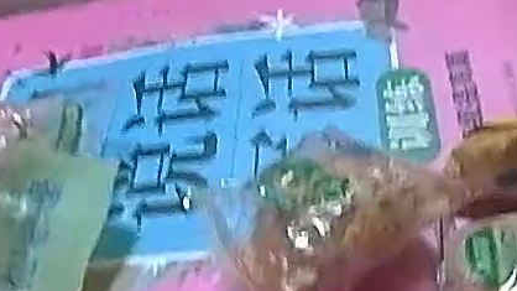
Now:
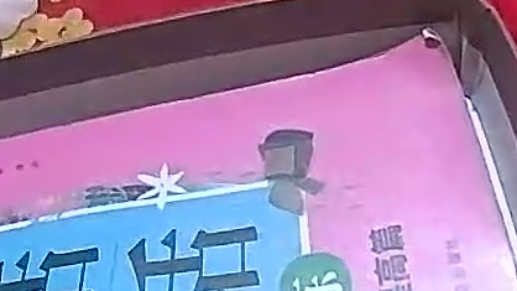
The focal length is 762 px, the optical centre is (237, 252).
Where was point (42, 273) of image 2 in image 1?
[181, 78]
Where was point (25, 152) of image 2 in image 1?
[159, 2]
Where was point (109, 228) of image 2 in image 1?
[236, 50]
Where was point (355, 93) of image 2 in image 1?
out of view
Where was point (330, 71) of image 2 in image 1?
out of view
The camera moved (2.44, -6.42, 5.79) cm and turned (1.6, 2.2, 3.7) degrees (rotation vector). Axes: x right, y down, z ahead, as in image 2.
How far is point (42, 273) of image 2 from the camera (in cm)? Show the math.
Match in image 1: (181, 78)
Lens distortion: small
Corrected for the turn = (181, 78) rotated by (-1.6, -2.2, -3.7) degrees = (141, 105)
Shift in y = 105 - 273 = -168 px
Pixels from centre = 105 - 252 = -147 px
Depth = (focal length * move down - pixels from centre * move ahead) / shift = (762 * (-6.42) - (-147) * 5.79) / (-168) = (-4892.04 - (-851.13)) / (-168) = -4040.91 / (-168) = 24.1 cm
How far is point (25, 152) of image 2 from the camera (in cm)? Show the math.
Match in image 1: (159, 2)
Lens distortion: too large to triangulate
Depth by eye ≈ 27.8 cm
